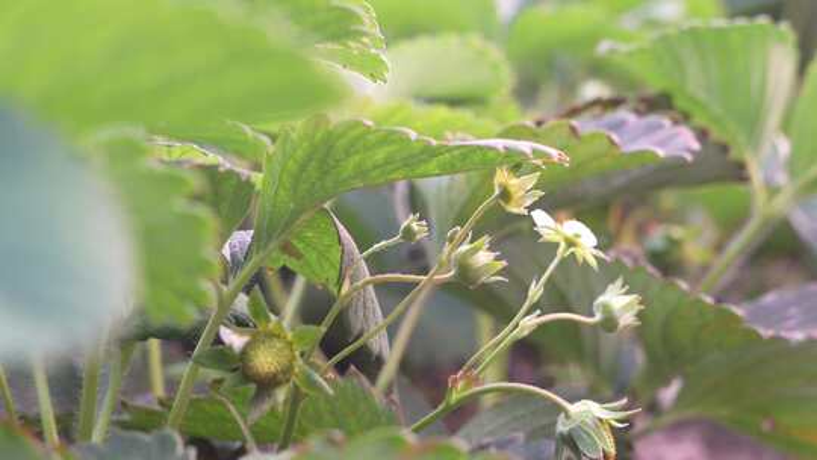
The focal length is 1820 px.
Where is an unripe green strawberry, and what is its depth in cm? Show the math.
Location: (268, 359)
Edge pixels: (256, 332), (279, 385)
Apparent size = sqrt((279 - 256)**2 + (385 - 332)**2) = 58 px
Physical size ~ 1.4 cm
Depth = focal length * physical size / apparent size = 1820 * 1.4 / 58 = 43.9 cm
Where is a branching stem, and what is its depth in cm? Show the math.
Location: (487, 391)
Edge pixels: (412, 425), (569, 403)
Apparent size = sqrt((569 - 412)**2 + (425 - 403)**2) = 159 px
Physical size ~ 4.0 cm
Depth = focal length * physical size / apparent size = 1820 * 4.0 / 159 = 45.8 cm
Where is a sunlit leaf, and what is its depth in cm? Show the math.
Location: (363, 165)
Edge pixels: (264, 183), (560, 153)
Apparent size = sqrt((560 - 264)**2 + (183 - 153)**2) = 298 px
Physical size ~ 7.2 cm
Depth = focal length * physical size / apparent size = 1820 * 7.2 / 298 = 44.0 cm
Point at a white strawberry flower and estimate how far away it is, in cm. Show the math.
Location: (569, 236)
Edge pixels: (531, 214), (605, 259)
Apparent size = sqrt((605 - 531)**2 + (259 - 214)**2) = 87 px
Physical size ~ 2.3 cm
Depth = focal length * physical size / apparent size = 1820 * 2.3 / 87 = 48.1 cm
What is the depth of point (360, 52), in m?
0.449
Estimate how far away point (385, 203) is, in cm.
76.9
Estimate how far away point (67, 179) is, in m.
0.331
